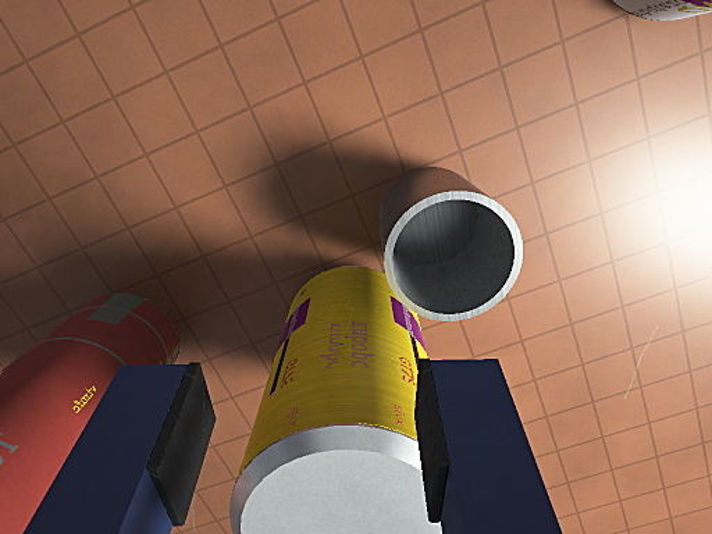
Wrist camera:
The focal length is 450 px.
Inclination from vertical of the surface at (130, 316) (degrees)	0
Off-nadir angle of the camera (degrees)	21
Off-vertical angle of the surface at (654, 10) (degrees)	0
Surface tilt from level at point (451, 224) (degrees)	0
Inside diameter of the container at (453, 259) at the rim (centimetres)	4
